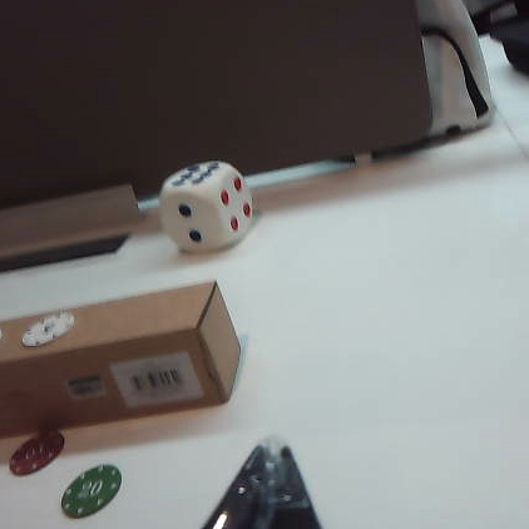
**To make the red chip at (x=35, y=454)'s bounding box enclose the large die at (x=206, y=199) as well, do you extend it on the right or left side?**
right

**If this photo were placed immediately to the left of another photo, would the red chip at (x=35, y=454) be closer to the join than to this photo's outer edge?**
no

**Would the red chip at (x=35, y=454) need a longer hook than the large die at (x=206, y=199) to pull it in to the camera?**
no

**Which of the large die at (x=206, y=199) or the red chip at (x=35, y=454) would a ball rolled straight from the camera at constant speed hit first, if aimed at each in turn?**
the red chip

